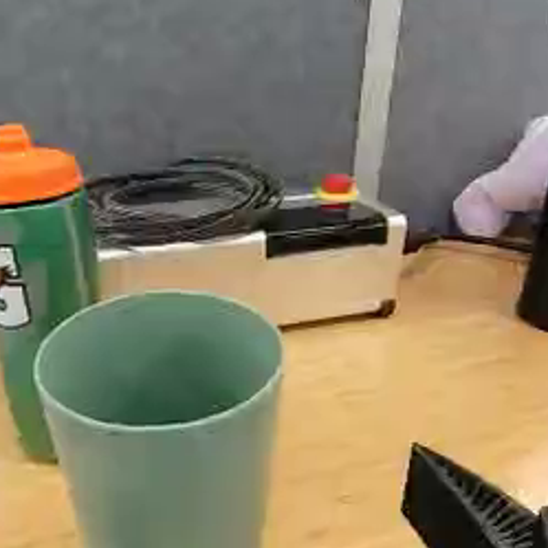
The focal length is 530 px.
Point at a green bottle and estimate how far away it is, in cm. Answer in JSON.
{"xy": [27, 225], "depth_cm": 29.1}
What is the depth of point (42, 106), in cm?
56.8
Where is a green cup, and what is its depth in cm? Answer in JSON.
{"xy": [159, 381], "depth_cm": 24.1}
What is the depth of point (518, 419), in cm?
39.9
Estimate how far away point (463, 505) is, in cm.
14.4
